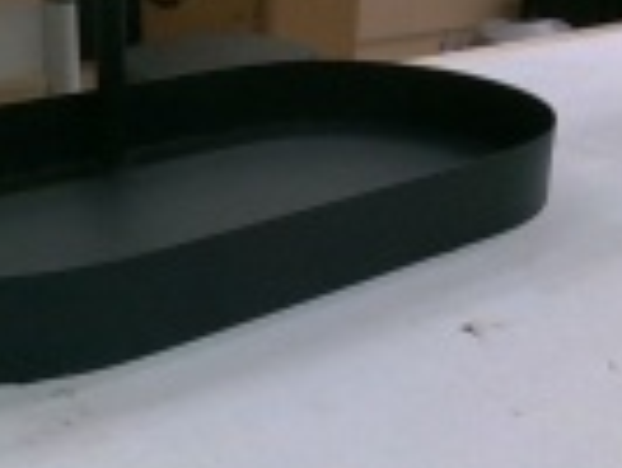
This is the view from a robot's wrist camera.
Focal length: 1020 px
1. distance point [516, 306] and the tray located at [180, 297]
I need it in centimetres. Roughly is fine. Say it as you would aloud.
Ten centimetres.
2. what's the gap in depth from point [516, 306] to point [446, 16]
I need it in centimetres. Roughly is fine. Say it as you would aloud.
Three hundred six centimetres.
3. How long would a straight line from point [343, 7] to point [521, 325] be? I need it in centimetres. Roughly is fine. Say it as you would aloud.
Two hundred thirteen centimetres.
4. Point [521, 325] or point [21, 58], which one's closer?
Point [521, 325].
5. In the actual world, point [292, 170] is how far from point [521, 264]? I need it in centimetres. Roughly is fine. Say it as you would aloud.
Twelve centimetres.
6. Range to the tray located at [180, 297]? I need it in centimetres. Roughly is fine. Say it as you would aloud.
Twenty-seven centimetres.
